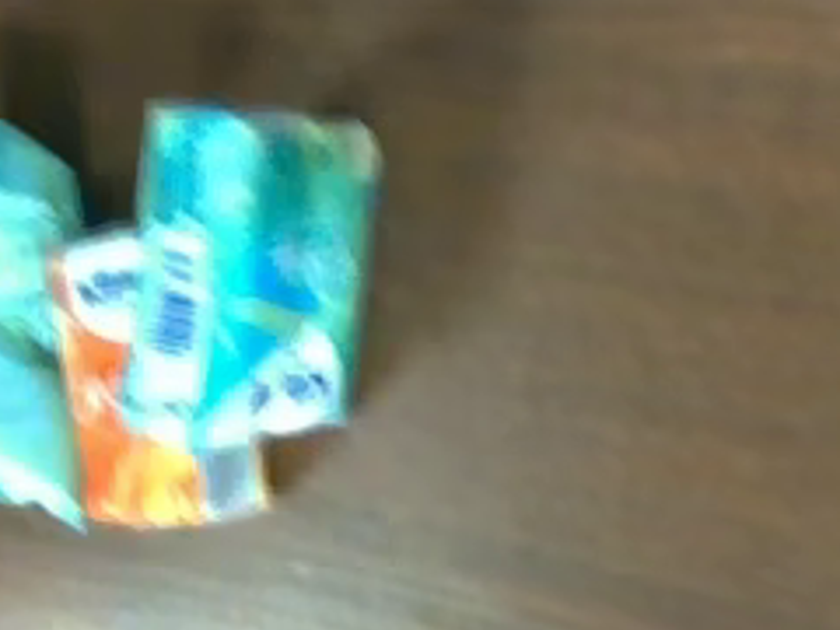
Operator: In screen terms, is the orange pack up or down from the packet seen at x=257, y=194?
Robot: Down.
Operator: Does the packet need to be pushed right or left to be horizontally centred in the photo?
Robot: Right.
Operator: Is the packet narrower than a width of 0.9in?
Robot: No.
